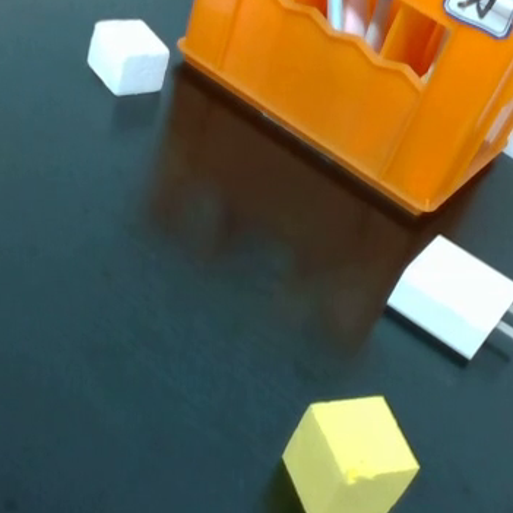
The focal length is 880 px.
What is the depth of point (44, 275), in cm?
40.2
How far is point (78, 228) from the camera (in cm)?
43.1
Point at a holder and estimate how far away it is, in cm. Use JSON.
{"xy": [402, 82], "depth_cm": 48.9}
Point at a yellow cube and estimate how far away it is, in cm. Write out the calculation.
Position in the image: (350, 459)
Endpoints: (294, 486), (403, 432)
Apparent span = √((403 - 294)² + (486 - 432)²) = 122 px
Physical span ≈ 4.8 cm
Depth = focal length × physical span / apparent span = 880 × 4.8 / 122 = 34.6 cm
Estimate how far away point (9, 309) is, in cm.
38.2
